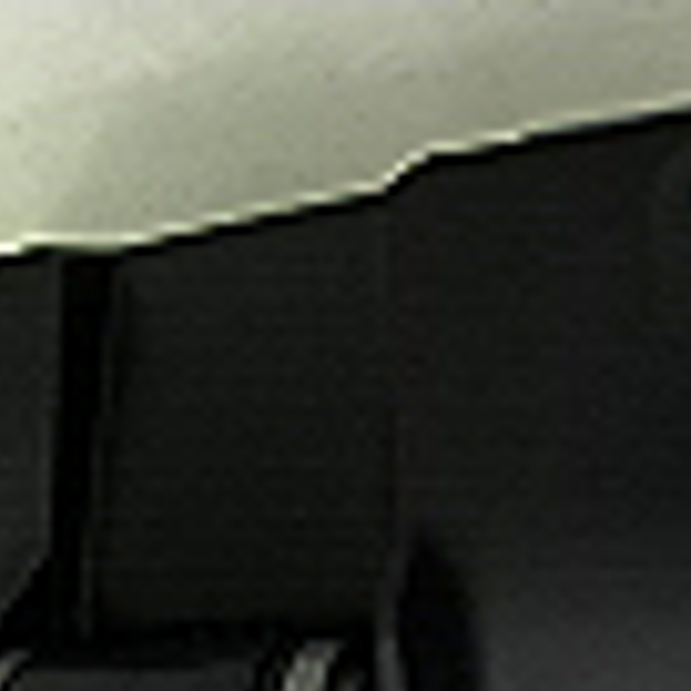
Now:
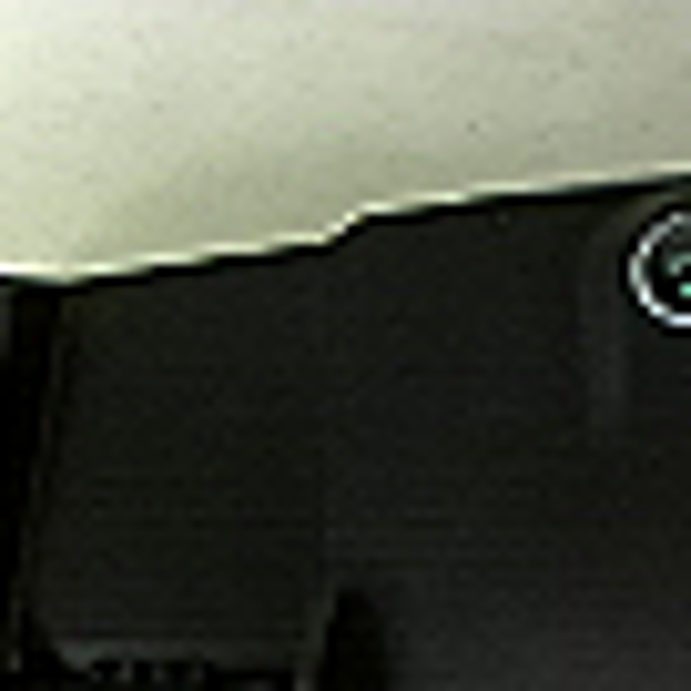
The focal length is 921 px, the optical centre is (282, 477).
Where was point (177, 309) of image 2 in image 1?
[230, 270]
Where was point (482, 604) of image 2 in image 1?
[564, 550]
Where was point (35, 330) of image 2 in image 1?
[87, 298]
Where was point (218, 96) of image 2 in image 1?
[252, 53]
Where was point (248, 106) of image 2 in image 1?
[284, 62]
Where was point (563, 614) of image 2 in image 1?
[649, 557]
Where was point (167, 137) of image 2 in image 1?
[203, 99]
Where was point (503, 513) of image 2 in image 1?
[580, 456]
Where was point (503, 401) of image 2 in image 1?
[575, 342]
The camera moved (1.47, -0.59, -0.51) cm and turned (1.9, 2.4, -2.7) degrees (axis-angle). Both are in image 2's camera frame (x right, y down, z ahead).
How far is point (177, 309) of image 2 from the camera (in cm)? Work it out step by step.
In image 1: (230, 270)
Lens distortion: small
With the camera's turn undone = (230, 270) rotated by (-1.9, -2.4, 2.7) degrees = (201, 298)
Parallax in x = 201 - 177 = 24 px
Pixels from centre = 201 - 282 = -81 px
Depth = (focal length × move right - pixels from centre × move ahead) / parallax = (921 × 1.47 - (-81) × (-0.51)) / 24 = (1353.87 - 41.31) / 24 = 1312.56 / 24 = 54.7 cm
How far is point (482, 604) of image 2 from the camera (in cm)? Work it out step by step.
In image 1: (564, 550)
Lens distortion: small
With the camera's turn undone = (564, 550) rotated by (-1.9, -2.4, 2.7) degrees = (519, 592)
Parallax in x = 519 - 482 = 37 px
Pixels from centre = 519 - 282 = 237 px
Depth = (focal length × move right - pixels from centre × move ahead) / parallax = (921 × 1.47 - 237 × (-0.51)) / 37 = (1353.87 - (-120.87)) / 37 = 1474.74 / 37 = 39.9 cm
